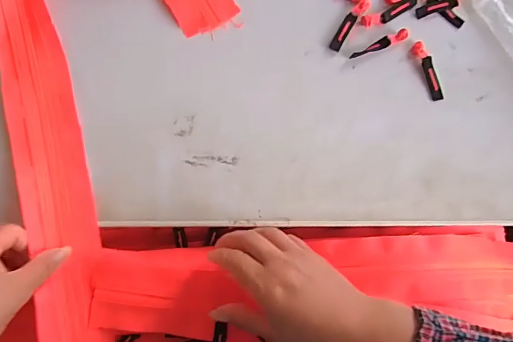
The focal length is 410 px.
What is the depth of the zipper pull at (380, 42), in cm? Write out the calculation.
Edge pixels: (349, 58), (408, 32)
Physical size ≈ 6.7 cm
Size in pixels = √((408 - 349)² + (58 - 32)²) = 64 px
Depth = focal length · physical size / size in pixels = 410 · 6.7 / 64 = 42.9 cm
